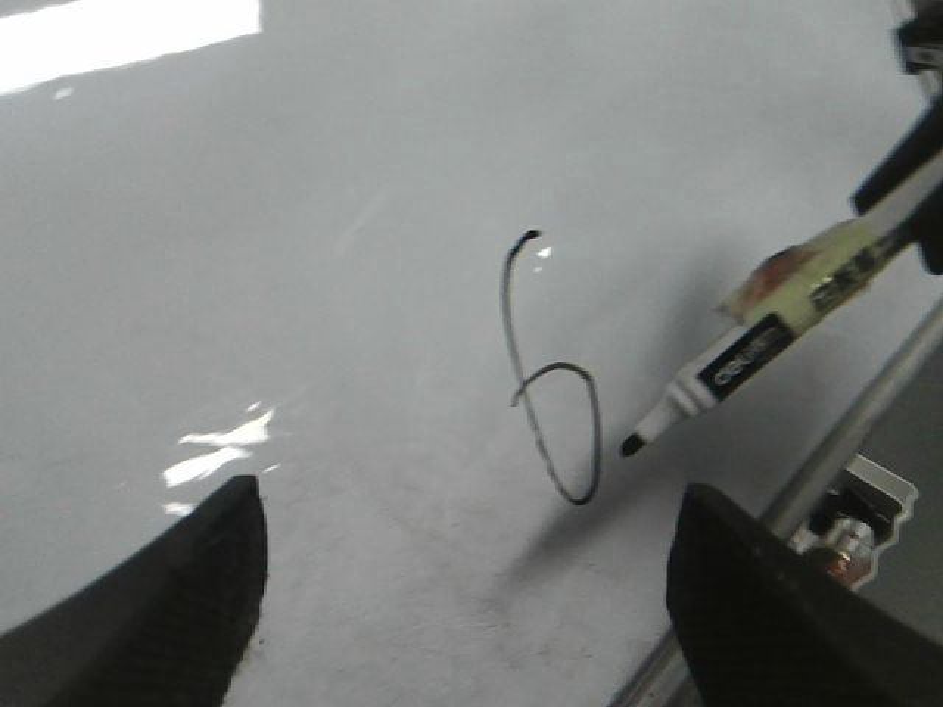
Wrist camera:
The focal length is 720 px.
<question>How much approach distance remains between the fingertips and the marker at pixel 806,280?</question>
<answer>12.6 centimeters.</answer>
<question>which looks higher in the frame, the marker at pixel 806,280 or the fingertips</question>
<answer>The marker at pixel 806,280.</answer>
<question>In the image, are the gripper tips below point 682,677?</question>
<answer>No.</answer>
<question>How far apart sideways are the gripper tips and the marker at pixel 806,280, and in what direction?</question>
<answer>10.9 centimeters right.</answer>
